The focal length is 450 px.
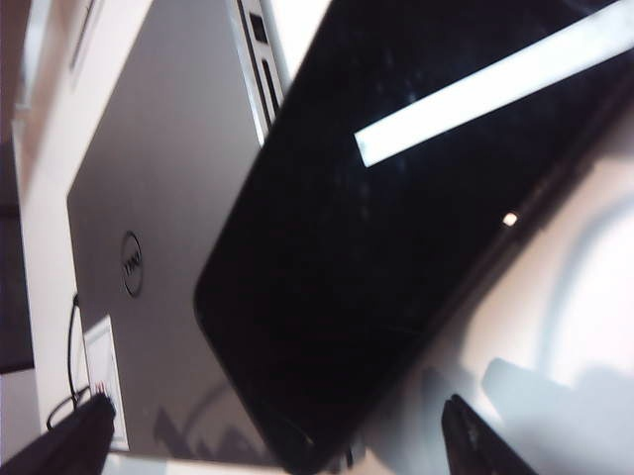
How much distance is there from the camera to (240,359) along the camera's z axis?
0.509 feet

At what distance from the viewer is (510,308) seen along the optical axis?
11.3cm

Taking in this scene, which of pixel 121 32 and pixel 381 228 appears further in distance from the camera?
pixel 121 32

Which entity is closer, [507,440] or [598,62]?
[598,62]

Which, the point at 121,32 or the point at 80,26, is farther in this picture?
the point at 80,26

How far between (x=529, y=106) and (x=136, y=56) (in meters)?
0.235

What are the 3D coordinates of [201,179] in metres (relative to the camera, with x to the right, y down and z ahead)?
(-0.054, -0.025, 0.201)

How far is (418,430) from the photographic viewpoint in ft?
0.442

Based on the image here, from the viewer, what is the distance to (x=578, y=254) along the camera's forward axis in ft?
0.327

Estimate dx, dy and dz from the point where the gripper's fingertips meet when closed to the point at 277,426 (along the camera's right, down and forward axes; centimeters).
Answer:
(-0.5, 2.2, 4.6)

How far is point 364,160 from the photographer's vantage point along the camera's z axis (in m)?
0.119

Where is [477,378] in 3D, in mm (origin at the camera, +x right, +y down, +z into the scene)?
(41, 38, 119)

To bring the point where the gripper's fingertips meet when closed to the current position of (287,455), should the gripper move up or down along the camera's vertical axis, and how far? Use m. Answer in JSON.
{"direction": "down", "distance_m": 0.030}

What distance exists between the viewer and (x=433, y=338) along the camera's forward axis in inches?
4.26

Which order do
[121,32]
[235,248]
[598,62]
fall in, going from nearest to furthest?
1. [598,62]
2. [235,248]
3. [121,32]

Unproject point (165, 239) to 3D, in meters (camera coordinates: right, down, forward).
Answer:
(-0.082, 0.002, 0.237)

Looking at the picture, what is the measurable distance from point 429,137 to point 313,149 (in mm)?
38

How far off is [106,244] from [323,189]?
249mm

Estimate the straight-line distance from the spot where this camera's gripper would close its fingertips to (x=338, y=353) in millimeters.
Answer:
32

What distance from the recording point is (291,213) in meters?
0.138

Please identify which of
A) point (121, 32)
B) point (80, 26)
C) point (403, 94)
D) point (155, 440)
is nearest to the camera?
point (403, 94)

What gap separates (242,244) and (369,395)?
2.64 inches

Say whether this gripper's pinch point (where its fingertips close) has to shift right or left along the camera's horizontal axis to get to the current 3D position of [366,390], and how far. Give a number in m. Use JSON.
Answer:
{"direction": "right", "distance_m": 0.020}

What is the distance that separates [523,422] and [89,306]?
1.169 ft

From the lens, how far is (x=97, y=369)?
0.361 metres

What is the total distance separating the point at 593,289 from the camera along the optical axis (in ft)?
0.321

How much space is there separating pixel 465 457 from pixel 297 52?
14.8 centimetres
